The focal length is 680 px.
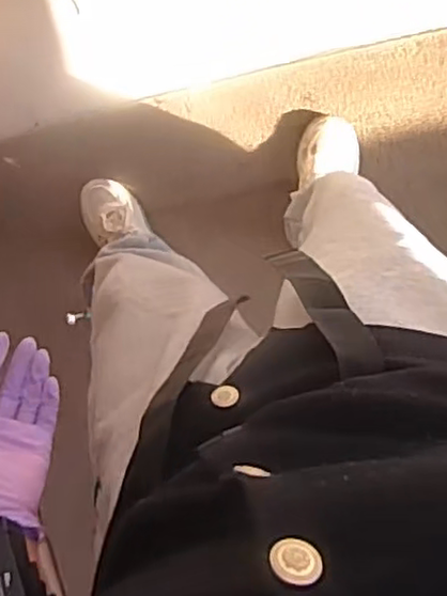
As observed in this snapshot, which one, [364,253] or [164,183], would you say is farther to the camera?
[164,183]

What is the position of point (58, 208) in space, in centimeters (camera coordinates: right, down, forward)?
(-34.8, -19.0, 140.4)

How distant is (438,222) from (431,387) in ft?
3.353

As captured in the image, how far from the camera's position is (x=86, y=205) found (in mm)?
1284

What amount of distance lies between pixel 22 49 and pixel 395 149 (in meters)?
0.744

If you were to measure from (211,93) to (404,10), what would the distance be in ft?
1.287

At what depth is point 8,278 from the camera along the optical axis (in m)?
1.461

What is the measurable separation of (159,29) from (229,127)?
0.242m

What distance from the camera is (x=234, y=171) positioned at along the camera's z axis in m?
1.316

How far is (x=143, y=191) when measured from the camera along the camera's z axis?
139.4 cm

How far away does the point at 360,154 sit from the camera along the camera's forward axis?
126.2 centimetres

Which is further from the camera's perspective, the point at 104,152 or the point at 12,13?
the point at 104,152

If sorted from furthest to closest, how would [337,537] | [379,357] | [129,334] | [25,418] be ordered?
1. [129,334]
2. [25,418]
3. [379,357]
4. [337,537]

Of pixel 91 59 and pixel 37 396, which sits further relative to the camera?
pixel 91 59

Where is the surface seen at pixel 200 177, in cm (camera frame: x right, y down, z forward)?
(-4.6, -24.4, 134.2)

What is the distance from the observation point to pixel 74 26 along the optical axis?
1232 mm

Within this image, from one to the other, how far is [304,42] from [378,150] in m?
0.254

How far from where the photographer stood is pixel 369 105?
1.227 metres

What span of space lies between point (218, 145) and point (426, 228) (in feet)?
1.384

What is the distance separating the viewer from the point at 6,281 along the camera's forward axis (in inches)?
57.62

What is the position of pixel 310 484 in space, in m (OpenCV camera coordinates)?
(0.031, 0.064, 0.267)

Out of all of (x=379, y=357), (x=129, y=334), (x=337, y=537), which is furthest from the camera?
(x=129, y=334)

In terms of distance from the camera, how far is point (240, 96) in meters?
1.240
